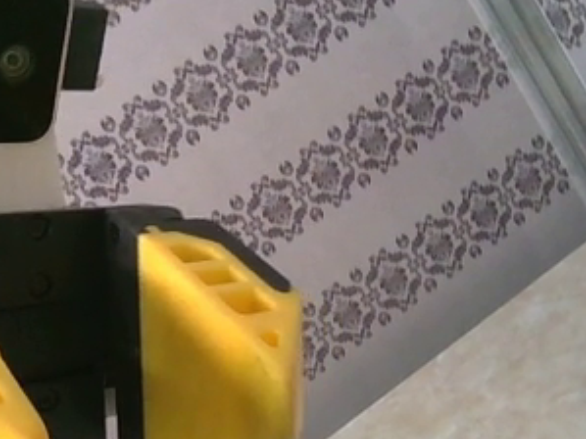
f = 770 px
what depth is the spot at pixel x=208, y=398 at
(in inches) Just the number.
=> 6.5
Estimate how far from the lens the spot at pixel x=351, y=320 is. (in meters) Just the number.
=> 0.815
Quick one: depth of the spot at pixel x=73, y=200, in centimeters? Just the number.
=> 71.6
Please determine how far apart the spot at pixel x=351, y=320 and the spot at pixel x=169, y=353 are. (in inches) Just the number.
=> 25.6
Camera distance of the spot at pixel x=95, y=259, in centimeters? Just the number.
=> 19.9
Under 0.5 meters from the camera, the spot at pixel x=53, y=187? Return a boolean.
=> true
